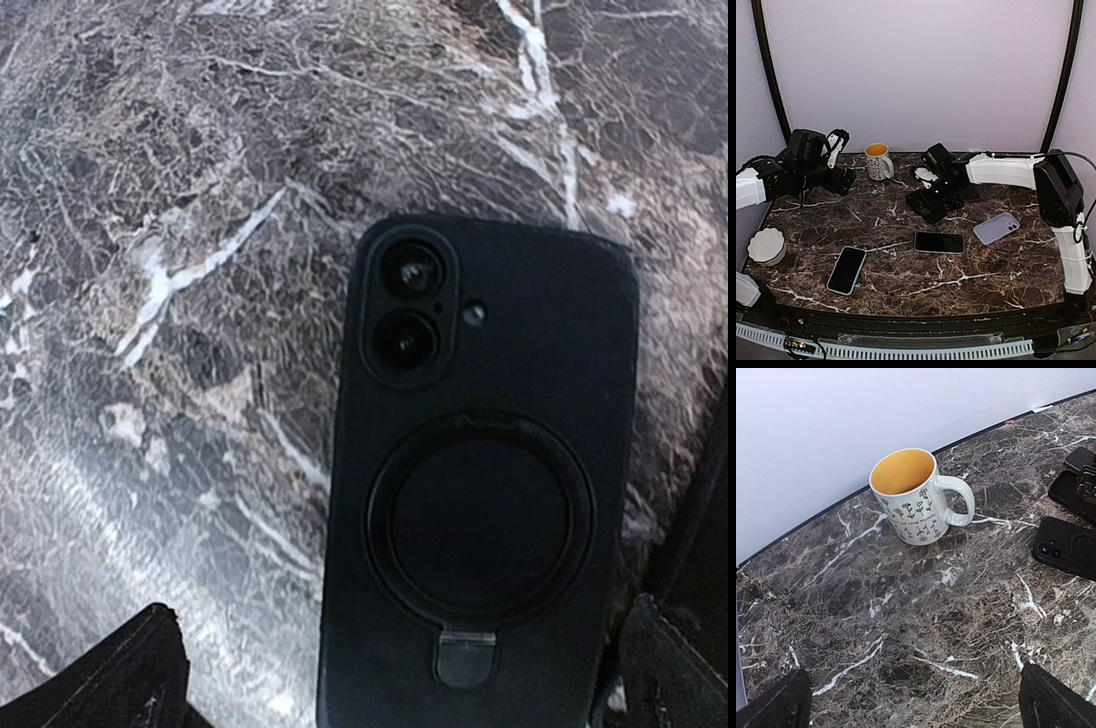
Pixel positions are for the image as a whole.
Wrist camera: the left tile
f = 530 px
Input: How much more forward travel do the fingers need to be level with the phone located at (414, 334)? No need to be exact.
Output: I'd say 0.06 meters.
